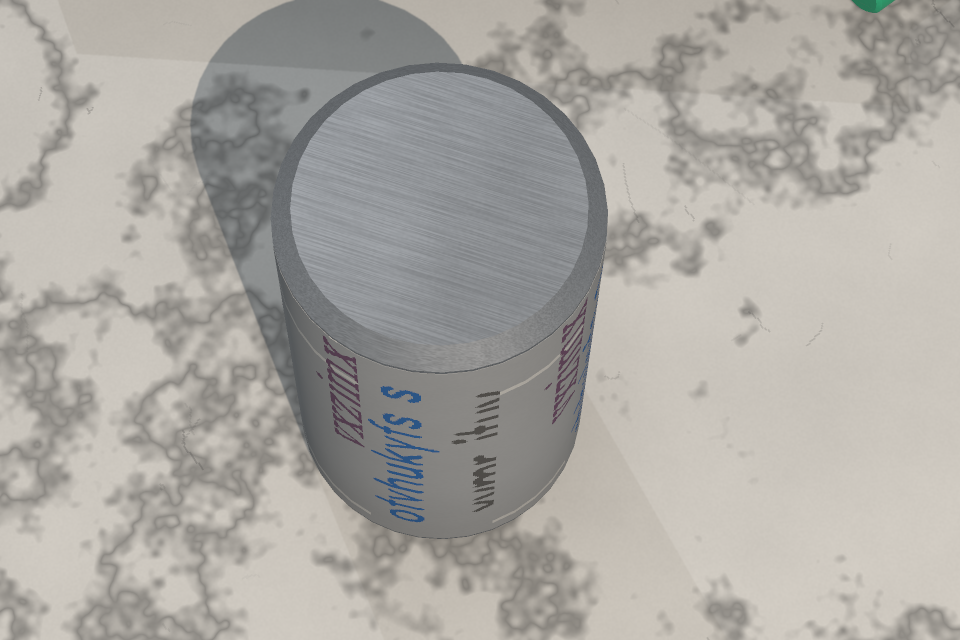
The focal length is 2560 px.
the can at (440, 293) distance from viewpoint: 49.0 cm.
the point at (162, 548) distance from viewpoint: 59.8 cm.
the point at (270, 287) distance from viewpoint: 62.2 cm.
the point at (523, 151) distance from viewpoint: 50.1 cm.
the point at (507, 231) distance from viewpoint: 49.5 cm.
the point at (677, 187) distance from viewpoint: 63.2 cm.
